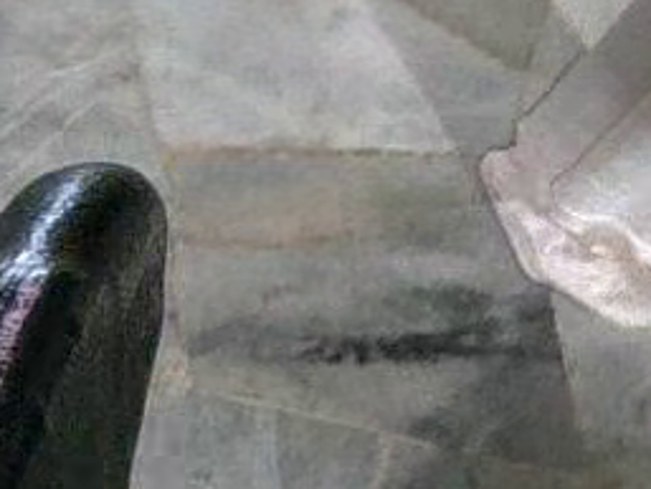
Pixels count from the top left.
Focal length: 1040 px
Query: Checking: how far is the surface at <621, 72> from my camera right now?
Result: 60.1 cm
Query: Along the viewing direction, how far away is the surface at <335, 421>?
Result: 71.3 cm
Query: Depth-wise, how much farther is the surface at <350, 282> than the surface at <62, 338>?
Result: 67.4 cm
